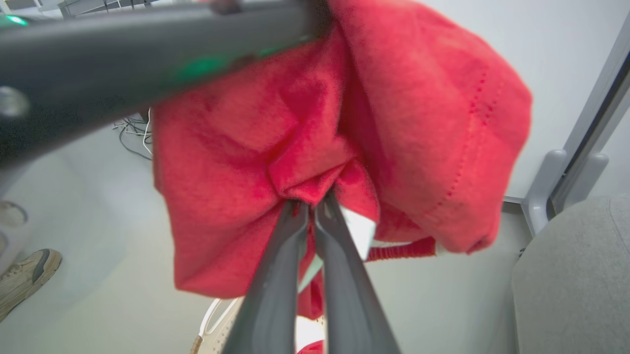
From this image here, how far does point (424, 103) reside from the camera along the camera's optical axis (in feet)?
0.25

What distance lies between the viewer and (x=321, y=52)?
78mm

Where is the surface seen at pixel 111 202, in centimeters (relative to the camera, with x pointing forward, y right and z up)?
(98.6, -85.0, -11.7)

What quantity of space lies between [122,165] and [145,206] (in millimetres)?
470

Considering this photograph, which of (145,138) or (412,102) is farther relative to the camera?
(145,138)

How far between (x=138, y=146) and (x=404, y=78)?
1.65 m

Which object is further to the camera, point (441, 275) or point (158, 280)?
point (158, 280)

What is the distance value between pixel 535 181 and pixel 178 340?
943mm

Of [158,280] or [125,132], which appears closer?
[158,280]

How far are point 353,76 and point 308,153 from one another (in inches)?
1.26

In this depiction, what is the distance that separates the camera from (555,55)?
42.9cm

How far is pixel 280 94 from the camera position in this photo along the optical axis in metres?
0.08

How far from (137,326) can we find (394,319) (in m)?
0.61

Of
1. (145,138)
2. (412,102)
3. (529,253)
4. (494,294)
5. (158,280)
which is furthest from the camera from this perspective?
(145,138)

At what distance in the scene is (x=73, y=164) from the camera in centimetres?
132.0

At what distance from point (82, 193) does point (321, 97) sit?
1.46 meters

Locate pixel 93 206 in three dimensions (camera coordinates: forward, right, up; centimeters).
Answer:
(97.8, -92.4, -13.4)

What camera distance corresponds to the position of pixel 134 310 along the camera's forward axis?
0.60 meters

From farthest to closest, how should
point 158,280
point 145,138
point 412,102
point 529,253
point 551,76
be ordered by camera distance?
point 145,138 → point 158,280 → point 551,76 → point 529,253 → point 412,102

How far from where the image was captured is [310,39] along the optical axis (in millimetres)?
75

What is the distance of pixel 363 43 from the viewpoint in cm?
7.4

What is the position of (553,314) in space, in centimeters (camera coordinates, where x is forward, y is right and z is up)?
(28.7, 30.8, -18.0)

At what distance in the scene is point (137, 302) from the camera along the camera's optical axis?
618mm
